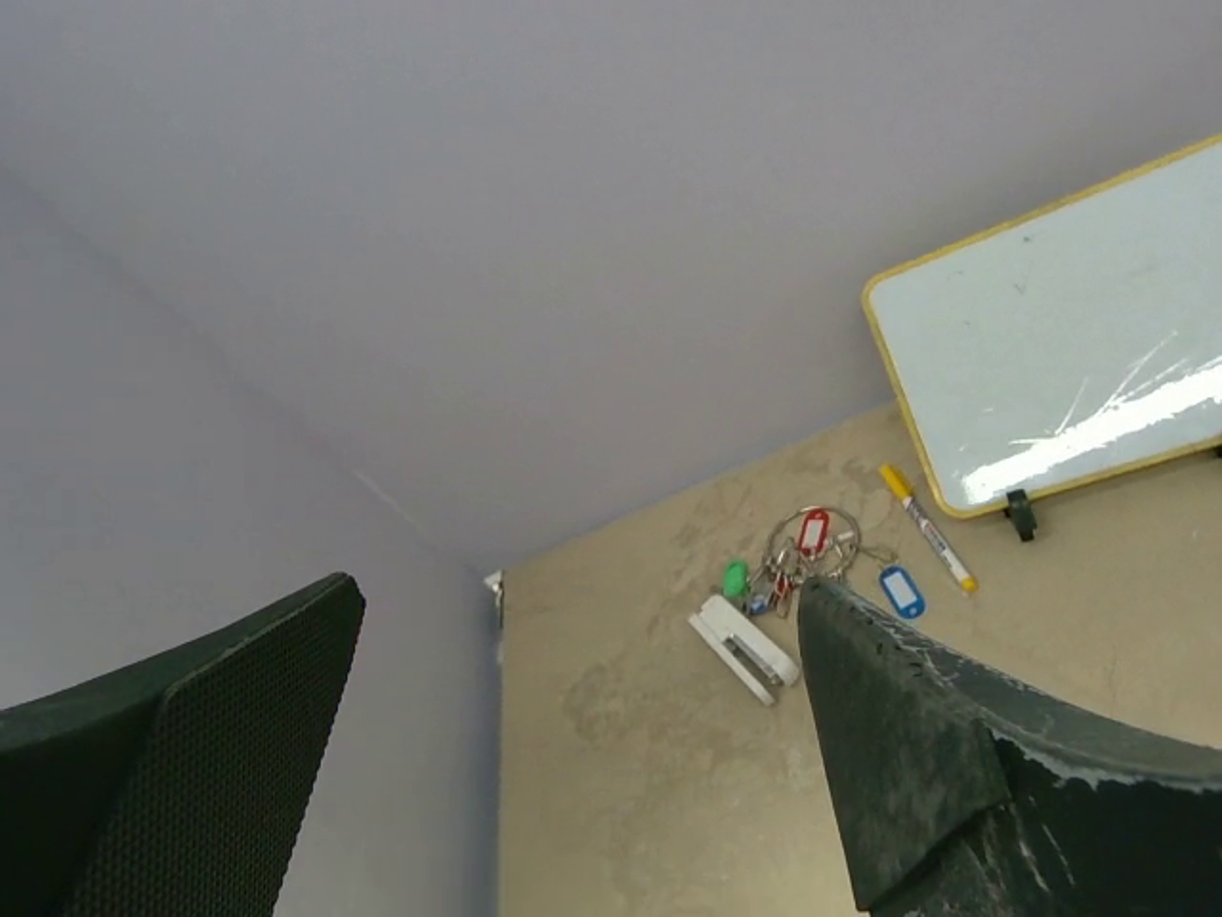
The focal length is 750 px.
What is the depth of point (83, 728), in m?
0.071
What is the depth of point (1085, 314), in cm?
55.5
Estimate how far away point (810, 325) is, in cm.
65.1
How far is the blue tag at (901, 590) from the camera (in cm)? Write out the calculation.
Actual size ≈ 4.7 cm
Edge pixels: (886, 566), (917, 617)
Size in the image = √((917 - 886)² + (617 - 566)²) = 60 px
Distance = focal length × actual size / size in the image = 750 × 4.7 / 60 = 58.8 cm
